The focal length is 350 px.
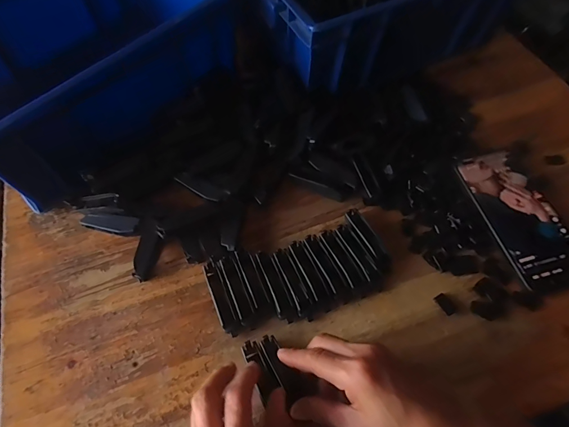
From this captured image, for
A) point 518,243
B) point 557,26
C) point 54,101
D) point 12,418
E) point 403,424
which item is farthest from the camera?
point 557,26

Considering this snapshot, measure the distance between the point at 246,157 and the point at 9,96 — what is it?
0.39 metres

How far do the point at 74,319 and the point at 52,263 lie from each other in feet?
0.23

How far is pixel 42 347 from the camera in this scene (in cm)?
32.2

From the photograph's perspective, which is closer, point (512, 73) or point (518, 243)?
point (518, 243)

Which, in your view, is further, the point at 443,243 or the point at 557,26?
the point at 557,26

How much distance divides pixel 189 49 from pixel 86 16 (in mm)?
261

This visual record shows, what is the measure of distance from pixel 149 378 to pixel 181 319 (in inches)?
2.32

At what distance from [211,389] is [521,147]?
44.8cm

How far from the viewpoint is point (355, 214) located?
38.8cm

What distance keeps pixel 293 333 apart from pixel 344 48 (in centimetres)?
31.7

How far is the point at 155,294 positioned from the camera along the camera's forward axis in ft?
1.15

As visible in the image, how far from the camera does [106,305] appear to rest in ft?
1.13

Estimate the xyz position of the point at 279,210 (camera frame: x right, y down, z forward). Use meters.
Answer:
(-0.007, -0.004, 0.409)

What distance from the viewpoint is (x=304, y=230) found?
39.4cm

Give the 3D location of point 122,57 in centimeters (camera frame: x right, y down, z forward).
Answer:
(-17.6, -17.0, 36.7)

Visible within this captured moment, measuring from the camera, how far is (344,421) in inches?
10.38

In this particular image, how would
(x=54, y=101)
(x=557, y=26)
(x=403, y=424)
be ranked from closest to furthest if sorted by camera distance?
(x=403, y=424) → (x=54, y=101) → (x=557, y=26)

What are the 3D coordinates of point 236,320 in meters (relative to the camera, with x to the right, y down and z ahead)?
(-0.047, 0.103, 0.332)

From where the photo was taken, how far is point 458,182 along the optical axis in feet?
1.35

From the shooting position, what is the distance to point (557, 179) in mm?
441

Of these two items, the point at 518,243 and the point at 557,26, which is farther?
the point at 557,26

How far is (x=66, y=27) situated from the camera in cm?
50.6
